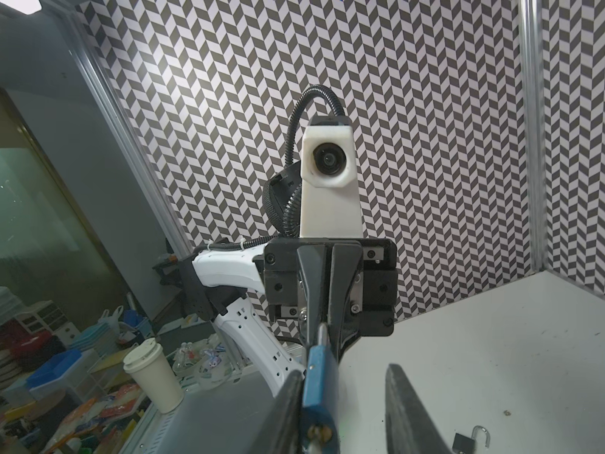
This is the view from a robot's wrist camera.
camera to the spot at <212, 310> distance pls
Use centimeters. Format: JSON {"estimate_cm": 47.0}
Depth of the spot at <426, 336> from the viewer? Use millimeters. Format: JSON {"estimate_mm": 628}
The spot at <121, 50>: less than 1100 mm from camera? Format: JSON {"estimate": true}
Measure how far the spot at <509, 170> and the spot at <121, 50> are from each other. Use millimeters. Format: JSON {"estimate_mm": 989}
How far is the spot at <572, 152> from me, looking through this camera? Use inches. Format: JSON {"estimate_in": 21.2}
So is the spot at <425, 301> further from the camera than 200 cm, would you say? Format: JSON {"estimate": false}
